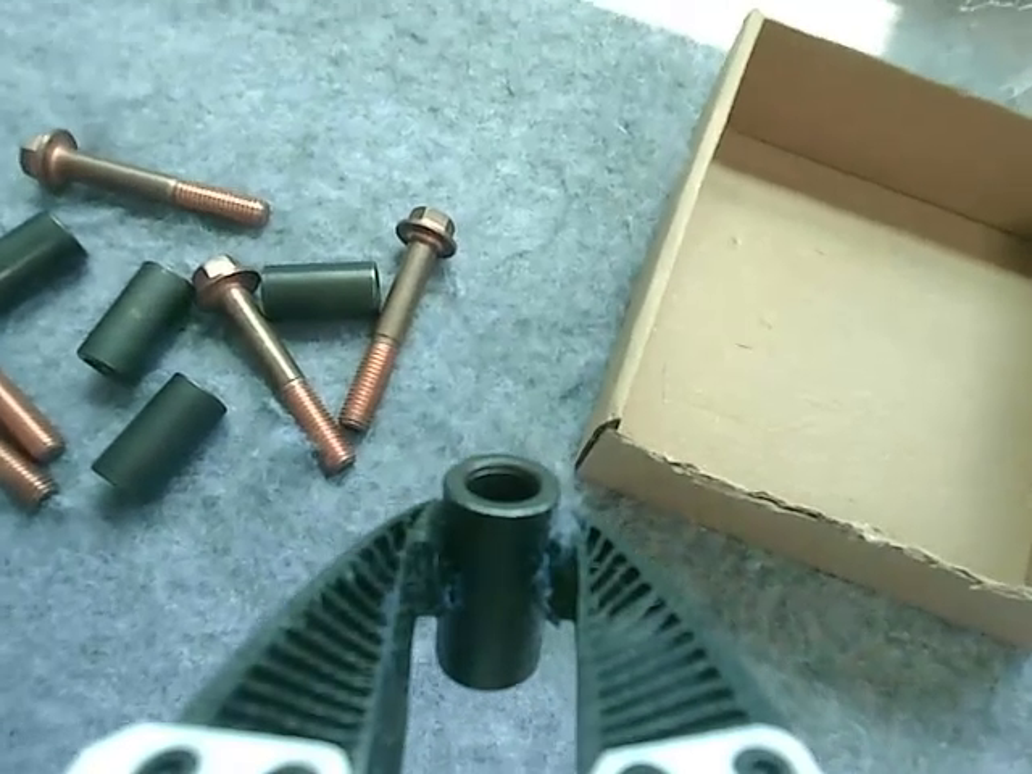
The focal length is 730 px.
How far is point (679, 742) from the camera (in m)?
0.077
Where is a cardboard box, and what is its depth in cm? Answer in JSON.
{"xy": [818, 387], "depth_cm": 24.4}
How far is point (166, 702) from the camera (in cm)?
18.9
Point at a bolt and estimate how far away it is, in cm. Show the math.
Location: (228, 286)
Endpoints: (207, 261), (354, 457)
Size in pixels = √((354 − 207)² + (457 − 261)²) = 245 px
Real size ≈ 7.3 cm
Depth = focal length × real size ÷ size in pixels = 730 × 7.3 ÷ 245 = 21.8 cm
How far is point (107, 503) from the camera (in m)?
0.206
